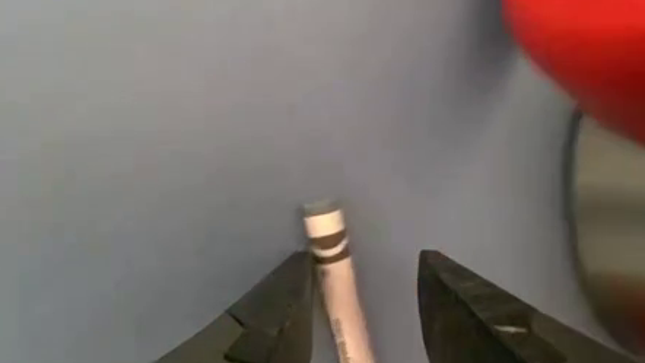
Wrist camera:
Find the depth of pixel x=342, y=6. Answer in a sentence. The distance from the camera to pixel x=342, y=6 comes out to 4.8 in.
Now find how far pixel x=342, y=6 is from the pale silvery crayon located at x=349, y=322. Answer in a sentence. The distance of the pale silvery crayon located at x=349, y=322 from pixel x=342, y=6 is about 3.1 in.
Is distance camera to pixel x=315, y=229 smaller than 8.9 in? Yes.
